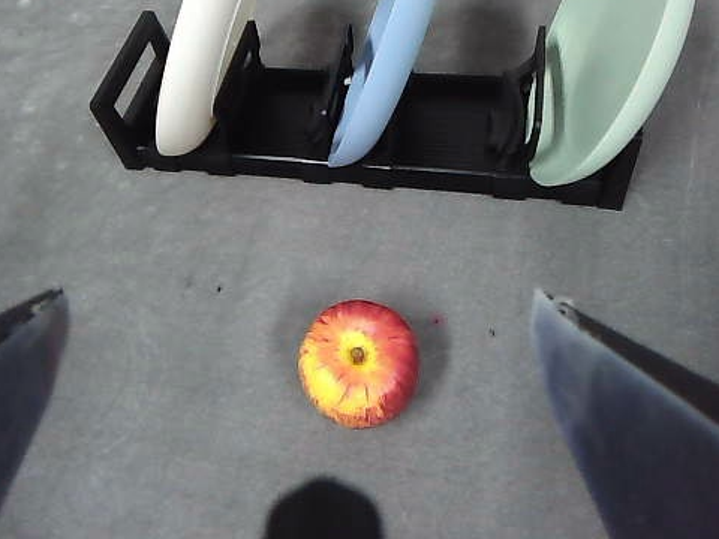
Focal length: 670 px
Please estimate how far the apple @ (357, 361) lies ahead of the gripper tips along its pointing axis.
205 mm.
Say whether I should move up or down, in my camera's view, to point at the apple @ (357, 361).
Down.
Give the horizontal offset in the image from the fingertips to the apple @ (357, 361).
Right by 24 mm.
